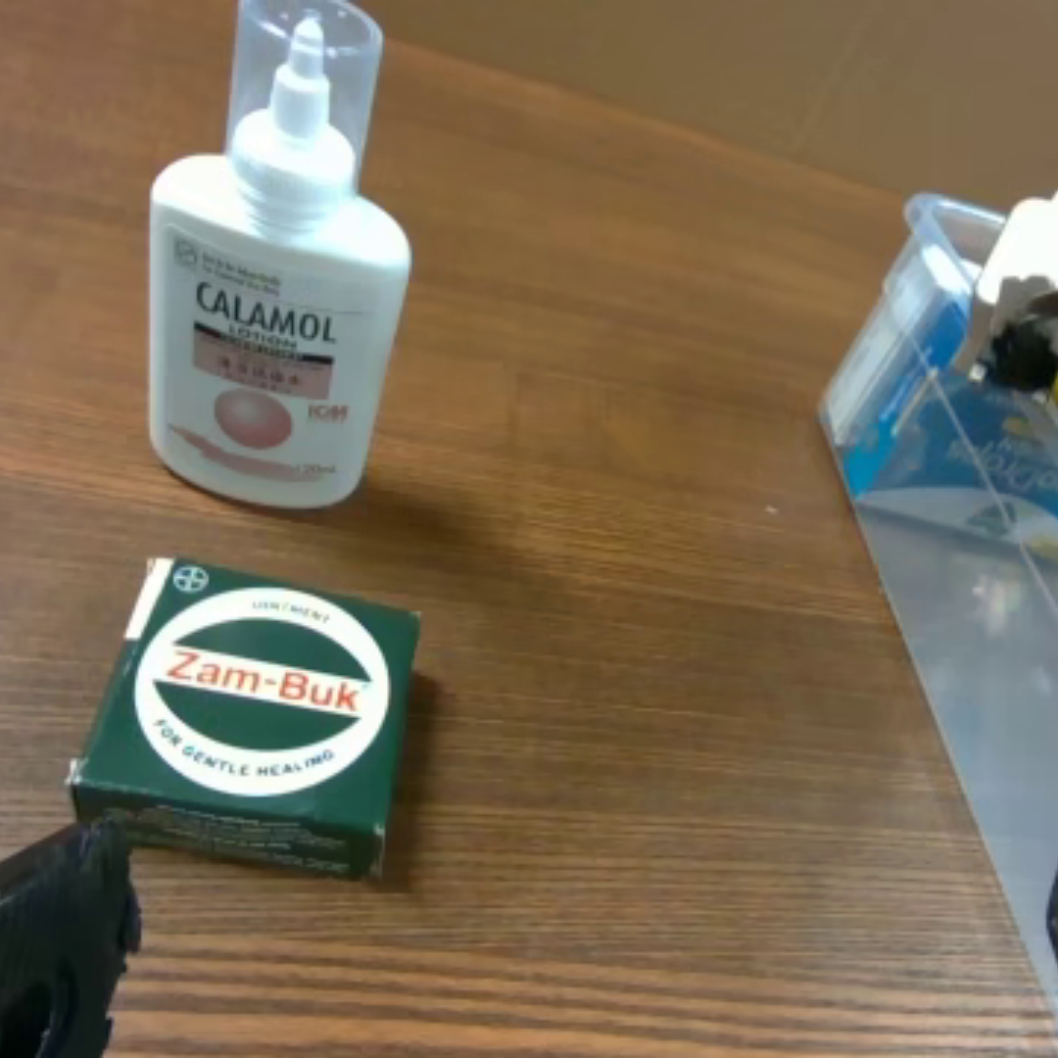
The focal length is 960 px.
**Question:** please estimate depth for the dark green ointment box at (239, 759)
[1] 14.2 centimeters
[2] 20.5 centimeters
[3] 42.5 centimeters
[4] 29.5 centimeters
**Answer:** [2] 20.5 centimeters

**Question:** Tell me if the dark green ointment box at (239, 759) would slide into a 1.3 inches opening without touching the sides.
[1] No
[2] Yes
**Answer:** [1] No

